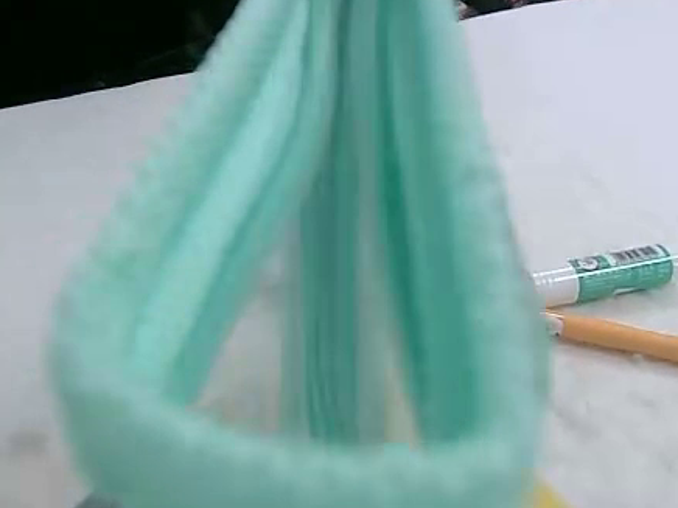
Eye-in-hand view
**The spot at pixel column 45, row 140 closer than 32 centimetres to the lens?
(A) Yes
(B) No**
B

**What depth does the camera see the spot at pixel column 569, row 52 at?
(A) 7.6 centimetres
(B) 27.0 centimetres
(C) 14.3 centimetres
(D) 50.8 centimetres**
D

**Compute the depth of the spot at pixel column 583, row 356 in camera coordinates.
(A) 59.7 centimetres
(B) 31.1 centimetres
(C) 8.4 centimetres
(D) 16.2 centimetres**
B

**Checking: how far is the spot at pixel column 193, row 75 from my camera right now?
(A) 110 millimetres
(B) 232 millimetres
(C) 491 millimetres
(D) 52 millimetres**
C

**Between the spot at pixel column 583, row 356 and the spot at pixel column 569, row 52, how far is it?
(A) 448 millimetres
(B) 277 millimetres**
B

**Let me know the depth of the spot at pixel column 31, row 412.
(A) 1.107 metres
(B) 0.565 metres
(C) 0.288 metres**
C

